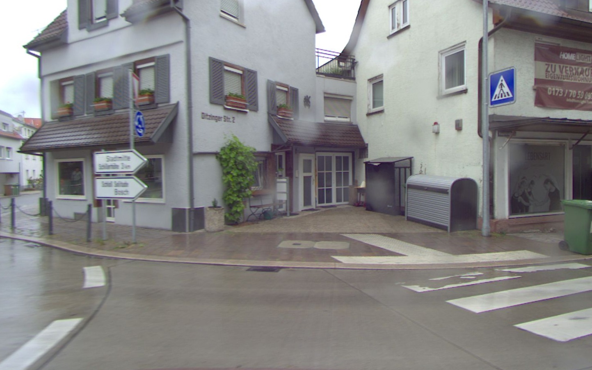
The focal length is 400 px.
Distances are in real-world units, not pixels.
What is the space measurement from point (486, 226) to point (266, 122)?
7.25 meters

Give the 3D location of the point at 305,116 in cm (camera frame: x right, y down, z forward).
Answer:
(38, -251, 1536)

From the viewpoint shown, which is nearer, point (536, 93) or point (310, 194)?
point (536, 93)

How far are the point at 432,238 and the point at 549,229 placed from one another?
403cm

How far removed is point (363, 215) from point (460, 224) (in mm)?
3387

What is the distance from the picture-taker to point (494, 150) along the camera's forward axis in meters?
10.1

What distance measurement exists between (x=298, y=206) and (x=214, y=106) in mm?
5075

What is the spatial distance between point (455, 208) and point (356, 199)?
640 cm

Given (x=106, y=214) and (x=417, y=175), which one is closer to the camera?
(x=417, y=175)

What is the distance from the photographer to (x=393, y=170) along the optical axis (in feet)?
46.9

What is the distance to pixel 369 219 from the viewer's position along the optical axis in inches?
480

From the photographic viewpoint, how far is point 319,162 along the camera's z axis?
18323mm

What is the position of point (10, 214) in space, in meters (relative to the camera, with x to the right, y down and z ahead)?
(-7.99, 0.79, 11.80)

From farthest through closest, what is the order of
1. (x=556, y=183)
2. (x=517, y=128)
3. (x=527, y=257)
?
(x=556, y=183) → (x=517, y=128) → (x=527, y=257)

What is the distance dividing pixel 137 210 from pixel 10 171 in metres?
45.4

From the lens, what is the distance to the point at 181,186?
413 inches

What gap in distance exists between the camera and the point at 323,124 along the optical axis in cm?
1608

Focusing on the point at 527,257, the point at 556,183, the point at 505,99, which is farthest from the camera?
the point at 556,183

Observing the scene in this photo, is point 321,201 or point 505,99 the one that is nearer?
point 505,99

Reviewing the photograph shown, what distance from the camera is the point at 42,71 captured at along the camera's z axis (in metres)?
13.9

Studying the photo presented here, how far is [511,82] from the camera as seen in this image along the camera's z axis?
8.94 meters

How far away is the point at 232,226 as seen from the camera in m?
11.5

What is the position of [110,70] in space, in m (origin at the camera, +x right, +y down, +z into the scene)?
(-5.37, -3.18, 11.96)
